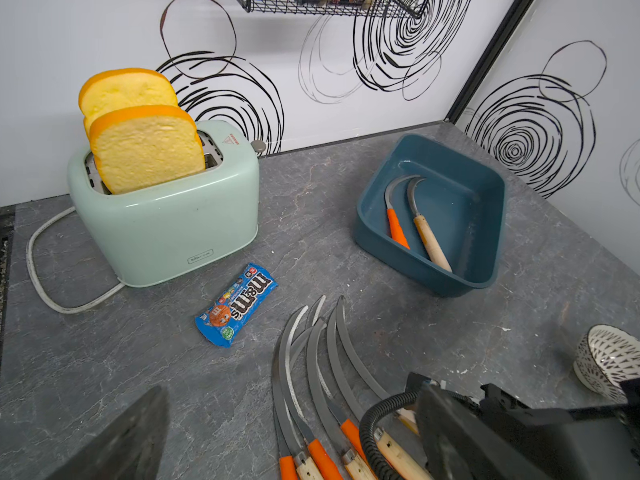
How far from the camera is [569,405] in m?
0.440

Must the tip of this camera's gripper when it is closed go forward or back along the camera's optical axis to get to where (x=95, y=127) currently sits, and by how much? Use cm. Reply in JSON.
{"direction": "forward", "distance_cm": 12.5}

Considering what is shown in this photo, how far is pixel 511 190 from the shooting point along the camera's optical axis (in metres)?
0.748

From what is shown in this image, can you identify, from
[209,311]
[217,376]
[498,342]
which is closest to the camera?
[217,376]

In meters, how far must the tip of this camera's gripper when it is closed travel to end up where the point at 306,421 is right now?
0.291

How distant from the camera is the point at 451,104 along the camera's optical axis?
0.893 meters

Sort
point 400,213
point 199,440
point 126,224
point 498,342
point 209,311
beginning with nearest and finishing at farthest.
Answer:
point 126,224 < point 199,440 < point 209,311 < point 498,342 < point 400,213

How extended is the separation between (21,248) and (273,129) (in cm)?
50.1

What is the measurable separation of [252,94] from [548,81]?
733 mm

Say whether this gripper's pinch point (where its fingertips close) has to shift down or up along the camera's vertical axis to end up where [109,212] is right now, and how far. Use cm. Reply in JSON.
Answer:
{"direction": "up", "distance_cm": 7.9}

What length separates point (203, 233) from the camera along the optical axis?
35.4 centimetres

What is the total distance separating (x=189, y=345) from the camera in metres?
0.352

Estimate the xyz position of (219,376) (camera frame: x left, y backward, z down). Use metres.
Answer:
(0.134, -0.341, 0.168)

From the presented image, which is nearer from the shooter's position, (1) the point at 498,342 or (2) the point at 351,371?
(2) the point at 351,371

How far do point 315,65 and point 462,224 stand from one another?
0.451 m

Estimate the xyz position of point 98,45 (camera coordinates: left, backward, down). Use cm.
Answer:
(32.8, -36.5, -27.0)

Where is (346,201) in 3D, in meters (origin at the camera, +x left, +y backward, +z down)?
(-0.053, -0.587, -0.077)

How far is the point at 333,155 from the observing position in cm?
67.4

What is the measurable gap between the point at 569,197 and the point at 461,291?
0.542 meters

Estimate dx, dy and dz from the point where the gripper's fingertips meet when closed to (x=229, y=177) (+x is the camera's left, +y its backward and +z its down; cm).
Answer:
(10.6, -23.7, -12.6)

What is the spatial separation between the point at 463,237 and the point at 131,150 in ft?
1.970

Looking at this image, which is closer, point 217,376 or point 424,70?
point 217,376

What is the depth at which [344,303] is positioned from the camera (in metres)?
0.446

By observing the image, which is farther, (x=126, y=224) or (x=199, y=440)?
(x=199, y=440)

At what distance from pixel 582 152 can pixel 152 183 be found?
3.059 ft

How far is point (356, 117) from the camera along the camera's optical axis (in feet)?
2.394

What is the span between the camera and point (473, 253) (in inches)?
22.21
